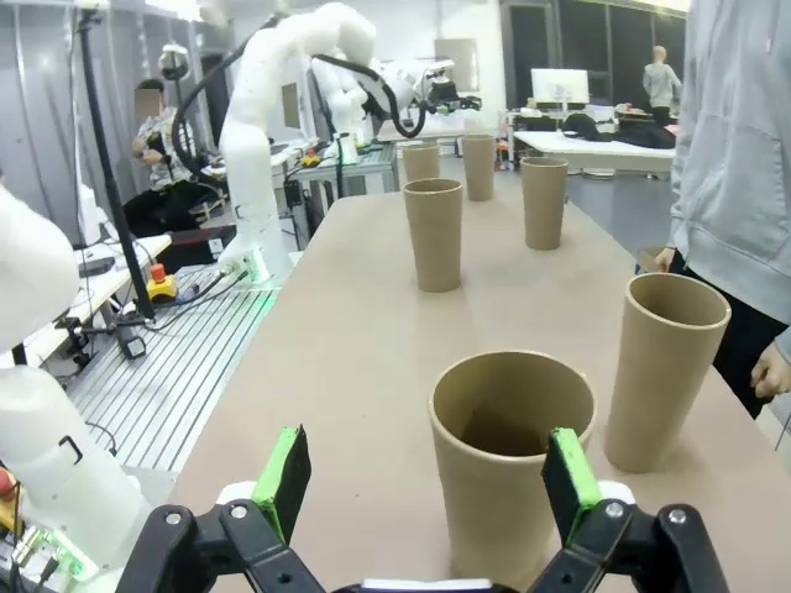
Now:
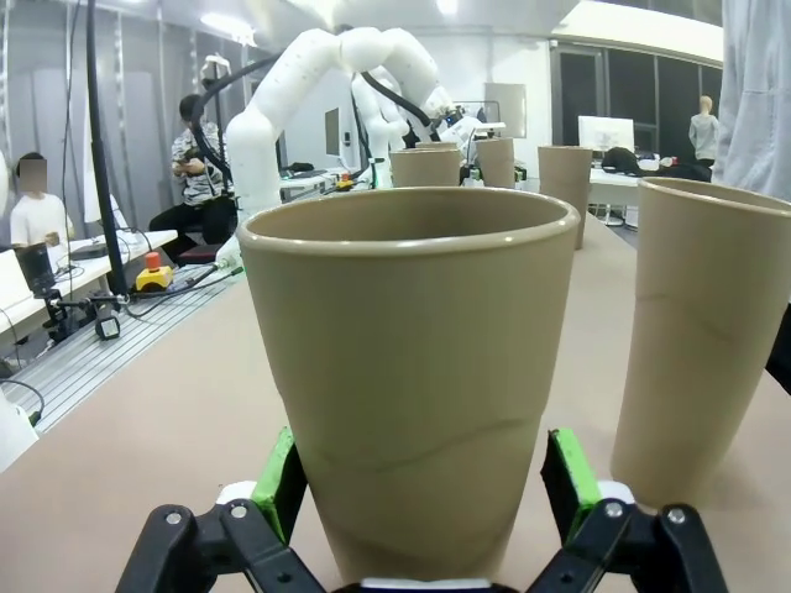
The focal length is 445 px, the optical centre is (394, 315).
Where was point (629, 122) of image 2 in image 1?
[583, 73]
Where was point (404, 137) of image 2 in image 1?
[363, 105]
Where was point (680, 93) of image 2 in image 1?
[633, 43]
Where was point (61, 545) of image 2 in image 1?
hidden
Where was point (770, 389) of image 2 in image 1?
[712, 380]
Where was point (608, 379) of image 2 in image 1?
[594, 380]
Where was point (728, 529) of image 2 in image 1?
[678, 484]
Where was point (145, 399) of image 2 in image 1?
[254, 436]
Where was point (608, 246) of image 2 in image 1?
[586, 241]
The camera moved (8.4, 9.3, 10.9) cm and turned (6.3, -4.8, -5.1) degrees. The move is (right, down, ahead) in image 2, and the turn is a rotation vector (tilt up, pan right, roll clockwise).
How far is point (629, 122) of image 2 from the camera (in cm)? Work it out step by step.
Match in image 1: (583, 73)
Lens distortion: too large to triangulate
Depth ≈ 436.6 cm
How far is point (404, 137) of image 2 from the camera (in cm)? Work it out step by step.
Match in image 1: (363, 105)
Lens distortion: too large to triangulate
Depth ≈ 284.7 cm
